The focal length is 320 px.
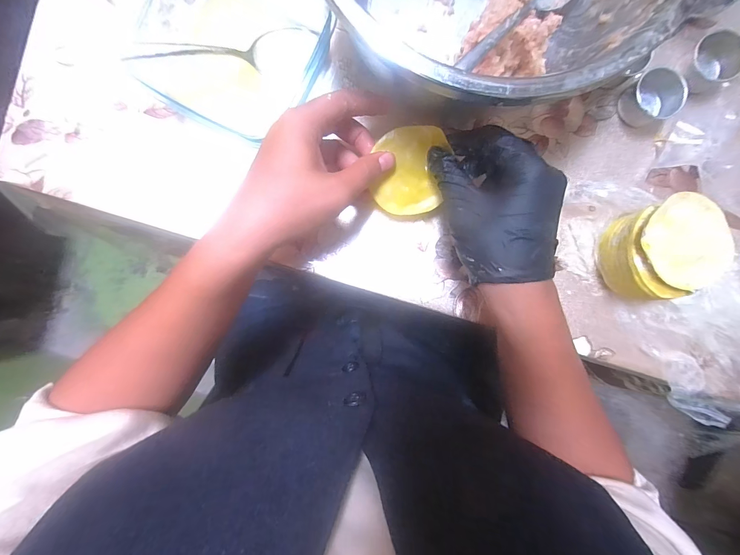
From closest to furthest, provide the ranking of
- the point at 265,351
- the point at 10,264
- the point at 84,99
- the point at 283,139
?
the point at 283,139 → the point at 84,99 → the point at 265,351 → the point at 10,264

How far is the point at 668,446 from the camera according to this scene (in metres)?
1.071

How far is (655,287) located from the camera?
253 millimetres

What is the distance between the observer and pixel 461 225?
229mm

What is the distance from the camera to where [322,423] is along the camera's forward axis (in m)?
0.197

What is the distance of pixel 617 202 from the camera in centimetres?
28.5

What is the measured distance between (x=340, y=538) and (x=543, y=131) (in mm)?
345

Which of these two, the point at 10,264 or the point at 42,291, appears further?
the point at 42,291

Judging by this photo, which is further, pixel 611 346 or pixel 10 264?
pixel 10 264

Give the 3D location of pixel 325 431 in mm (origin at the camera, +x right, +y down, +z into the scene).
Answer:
(-27, 91, 191)

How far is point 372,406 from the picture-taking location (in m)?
0.210

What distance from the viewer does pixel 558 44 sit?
287 mm

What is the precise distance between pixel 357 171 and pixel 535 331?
0.169m

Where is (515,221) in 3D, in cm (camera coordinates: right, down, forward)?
(9.5, -3.6, 20.9)

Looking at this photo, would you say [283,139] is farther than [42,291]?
No

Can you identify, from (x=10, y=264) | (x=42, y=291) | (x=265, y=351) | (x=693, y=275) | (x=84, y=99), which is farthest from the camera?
(x=42, y=291)

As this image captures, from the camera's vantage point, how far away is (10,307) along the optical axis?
2.815ft

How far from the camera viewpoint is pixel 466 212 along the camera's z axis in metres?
0.225

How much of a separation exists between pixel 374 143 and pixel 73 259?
115.7 cm

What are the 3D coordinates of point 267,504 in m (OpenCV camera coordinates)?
(-0.051, 0.112, 0.160)

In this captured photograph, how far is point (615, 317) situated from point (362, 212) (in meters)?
0.256

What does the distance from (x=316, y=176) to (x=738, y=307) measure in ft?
1.265

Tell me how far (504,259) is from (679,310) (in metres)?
0.215
